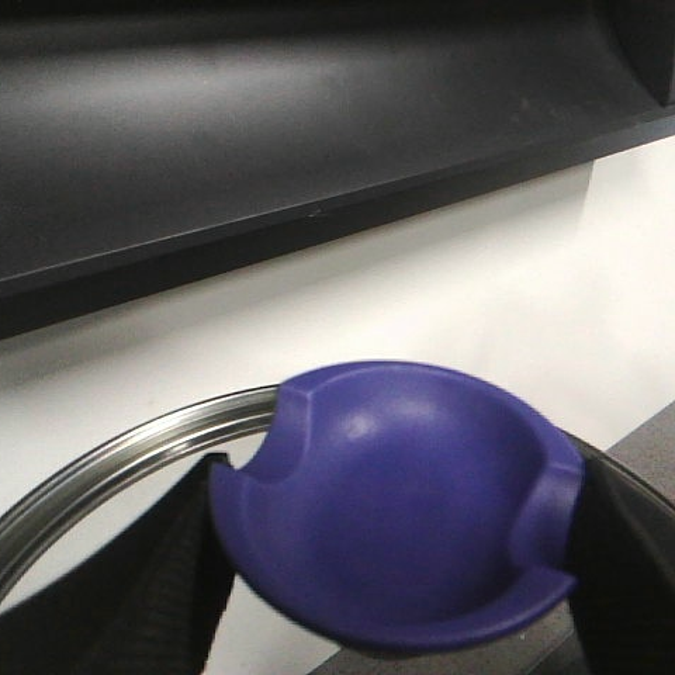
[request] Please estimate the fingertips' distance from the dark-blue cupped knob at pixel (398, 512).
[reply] approximately 0.007 meters
